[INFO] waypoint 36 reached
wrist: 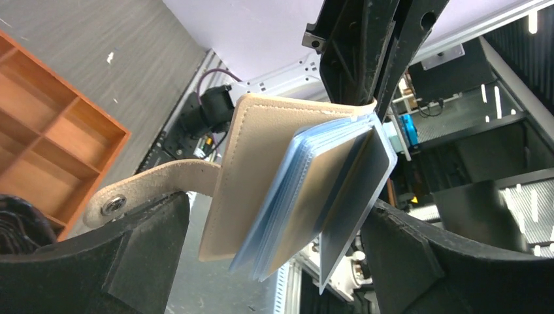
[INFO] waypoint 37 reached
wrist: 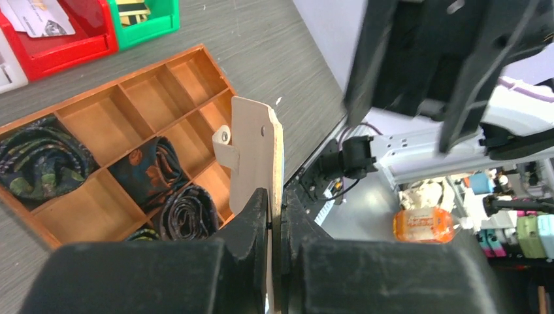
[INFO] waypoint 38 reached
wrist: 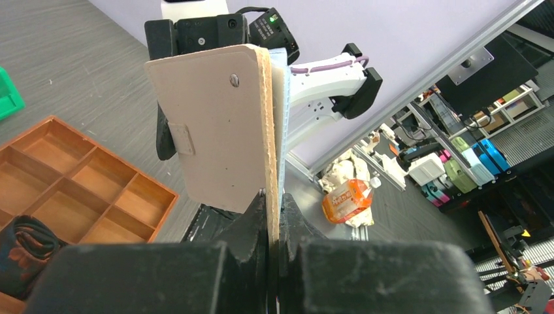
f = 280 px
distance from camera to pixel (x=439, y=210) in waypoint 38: 474.5 cm.
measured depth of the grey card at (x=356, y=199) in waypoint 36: 12.6 cm.
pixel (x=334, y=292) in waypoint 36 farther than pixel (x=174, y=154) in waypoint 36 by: 42.1 cm.
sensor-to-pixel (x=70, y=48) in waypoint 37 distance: 34.9 cm.
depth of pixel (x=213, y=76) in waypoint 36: 79.2 cm.
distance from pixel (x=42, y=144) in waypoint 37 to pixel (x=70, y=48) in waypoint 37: 13.8 cm.
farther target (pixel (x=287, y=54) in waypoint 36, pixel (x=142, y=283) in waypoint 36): Pixel (x=287, y=54) in waypoint 36.
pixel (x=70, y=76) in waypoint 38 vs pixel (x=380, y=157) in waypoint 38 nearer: Pixel (x=70, y=76) in waypoint 38.
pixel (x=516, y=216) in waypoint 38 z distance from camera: 411.6 cm.
